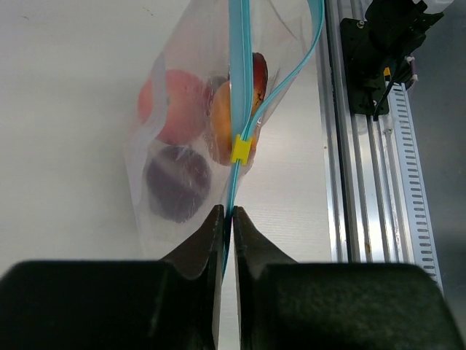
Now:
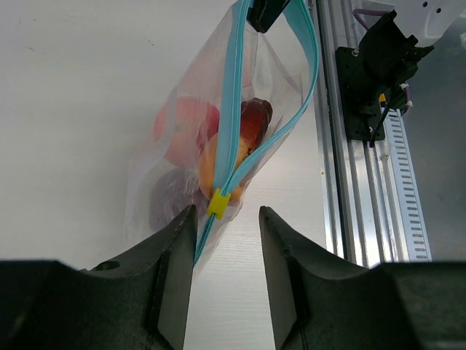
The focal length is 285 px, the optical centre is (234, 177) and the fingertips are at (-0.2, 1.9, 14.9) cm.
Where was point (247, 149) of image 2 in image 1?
[257, 95]
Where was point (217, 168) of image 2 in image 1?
[233, 117]
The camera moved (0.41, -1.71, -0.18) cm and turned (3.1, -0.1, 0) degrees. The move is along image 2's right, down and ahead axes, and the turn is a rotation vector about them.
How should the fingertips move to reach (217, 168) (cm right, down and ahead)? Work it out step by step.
In image 1: (233, 117)
Lens distortion: small
Without the rotation = (233, 117) rotated by (-3.1, 0.1, 0) degrees = (234, 133)
Parallax in y = 133 − 168 = -35 px
Pixels from centre = 133 − 177 = -44 px
Depth = (focal length × move down − pixels from centre × move ahead) ÷ parallax = (285 × (-1.71) − (-44) × (-0.18)) ÷ (-35) = (-487.35 − 7.92) ÷ (-35) = -495.27 ÷ (-35) = 14.2 cm
Right of the camera = (x − centre x) × depth ÷ focal length = (217 − 234) × 14.2 ÷ 285 = -0.8 cm
Down from the camera = (y − centre y) × depth ÷ focal length = (168 − 177) × 14.2 ÷ 285 = -0.4 cm
Offset = (right, down, depth) − fingertips = (-0.8, -0.4, 14.2) − (-0.2, 1.9, 14.9) = (-0.6, -2.3, -0.7) cm
Between the fingers? no
